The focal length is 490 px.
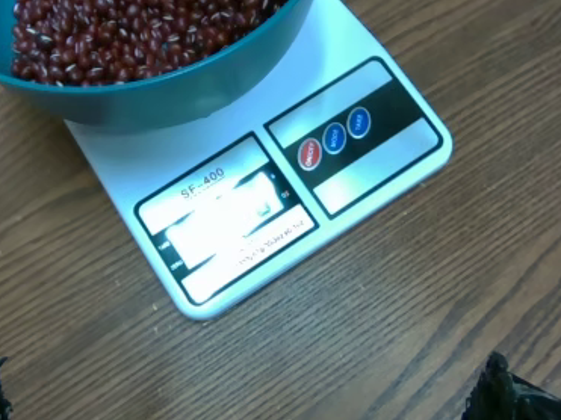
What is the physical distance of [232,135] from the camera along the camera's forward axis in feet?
0.774

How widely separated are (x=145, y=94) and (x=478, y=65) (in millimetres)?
190

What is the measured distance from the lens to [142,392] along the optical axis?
0.218m

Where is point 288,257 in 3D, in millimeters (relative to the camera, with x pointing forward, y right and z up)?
(222, 3, -22)

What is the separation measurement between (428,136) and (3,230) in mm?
218

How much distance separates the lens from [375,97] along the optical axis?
24.2 centimetres

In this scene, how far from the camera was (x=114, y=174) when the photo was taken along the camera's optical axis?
0.232 m

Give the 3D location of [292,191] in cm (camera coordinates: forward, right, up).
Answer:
(23.0, 0.5, 0.9)

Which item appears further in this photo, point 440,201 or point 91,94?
point 440,201

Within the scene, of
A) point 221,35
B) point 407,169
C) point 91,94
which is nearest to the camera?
point 91,94

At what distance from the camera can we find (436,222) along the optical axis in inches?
9.53

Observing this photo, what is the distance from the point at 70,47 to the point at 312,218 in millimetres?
130

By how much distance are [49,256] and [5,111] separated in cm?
9.2

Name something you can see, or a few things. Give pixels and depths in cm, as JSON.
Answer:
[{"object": "scale", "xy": [259, 203], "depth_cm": 22.8}, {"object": "bowl", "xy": [115, 89], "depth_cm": 15.2}]

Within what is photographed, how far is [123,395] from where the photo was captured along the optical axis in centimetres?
21.7

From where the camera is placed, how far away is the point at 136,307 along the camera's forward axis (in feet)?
0.755

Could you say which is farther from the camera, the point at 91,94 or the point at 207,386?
the point at 207,386

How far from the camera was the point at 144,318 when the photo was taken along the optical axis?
0.228m
